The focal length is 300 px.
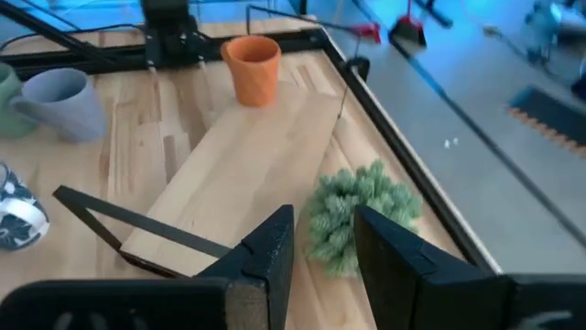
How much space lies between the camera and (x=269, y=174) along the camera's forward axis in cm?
45.5

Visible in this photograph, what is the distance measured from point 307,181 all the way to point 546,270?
1.508m

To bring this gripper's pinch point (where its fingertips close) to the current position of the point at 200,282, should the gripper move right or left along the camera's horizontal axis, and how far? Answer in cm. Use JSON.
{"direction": "left", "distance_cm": 2.2}

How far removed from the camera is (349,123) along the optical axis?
23.79 inches

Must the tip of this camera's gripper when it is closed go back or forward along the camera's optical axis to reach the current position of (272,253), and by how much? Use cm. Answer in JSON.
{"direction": "back", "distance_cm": 4.2}

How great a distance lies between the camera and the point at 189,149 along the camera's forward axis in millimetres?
527

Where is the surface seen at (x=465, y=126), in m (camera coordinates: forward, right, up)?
(1.922, 1.085, 0.248)

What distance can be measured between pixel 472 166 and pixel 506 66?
1314 millimetres

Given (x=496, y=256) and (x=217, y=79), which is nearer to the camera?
(x=217, y=79)

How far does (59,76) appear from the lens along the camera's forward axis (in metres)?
0.485

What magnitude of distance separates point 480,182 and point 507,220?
0.237 meters

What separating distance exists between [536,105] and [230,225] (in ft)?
8.361

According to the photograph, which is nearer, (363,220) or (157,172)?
(363,220)

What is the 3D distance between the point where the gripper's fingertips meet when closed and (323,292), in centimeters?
32.4

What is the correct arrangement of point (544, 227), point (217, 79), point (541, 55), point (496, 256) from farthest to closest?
1. point (541, 55)
2. point (544, 227)
3. point (496, 256)
4. point (217, 79)

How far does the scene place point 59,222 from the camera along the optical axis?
1.387 ft

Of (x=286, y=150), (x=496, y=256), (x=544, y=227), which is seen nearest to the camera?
(x=286, y=150)

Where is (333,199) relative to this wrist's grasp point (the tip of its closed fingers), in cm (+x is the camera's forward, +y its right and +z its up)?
(22.4, 2.9, -2.0)

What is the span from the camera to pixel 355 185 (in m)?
0.351

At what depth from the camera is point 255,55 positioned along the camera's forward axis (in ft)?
1.743

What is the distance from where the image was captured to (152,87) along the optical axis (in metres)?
0.623

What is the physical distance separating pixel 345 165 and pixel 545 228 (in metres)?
1.536

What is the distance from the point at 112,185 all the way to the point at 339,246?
0.373 meters

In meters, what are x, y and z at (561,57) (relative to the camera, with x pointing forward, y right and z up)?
(2.568, 2.292, 0.940)

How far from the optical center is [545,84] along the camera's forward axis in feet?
7.556

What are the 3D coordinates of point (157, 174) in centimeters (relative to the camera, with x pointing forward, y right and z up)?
(48.9, -23.5, -1.6)

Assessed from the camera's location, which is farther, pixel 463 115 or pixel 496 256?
pixel 463 115
